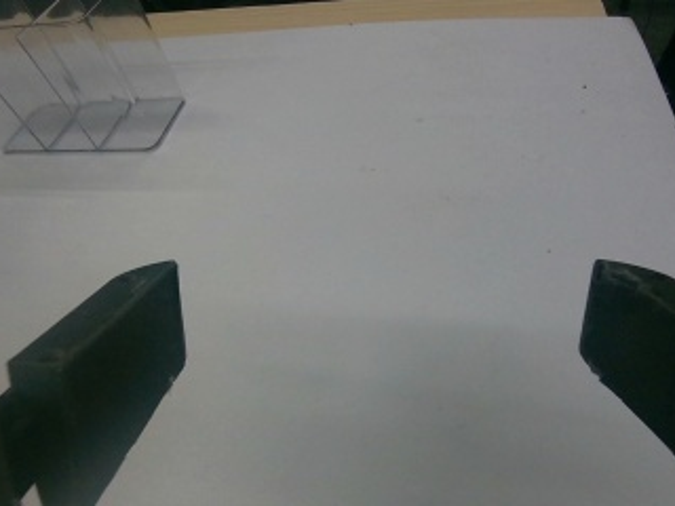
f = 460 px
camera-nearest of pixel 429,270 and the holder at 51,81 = pixel 429,270
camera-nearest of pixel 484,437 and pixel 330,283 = pixel 484,437
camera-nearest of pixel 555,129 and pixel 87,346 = pixel 87,346
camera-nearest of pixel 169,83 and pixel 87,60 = pixel 87,60
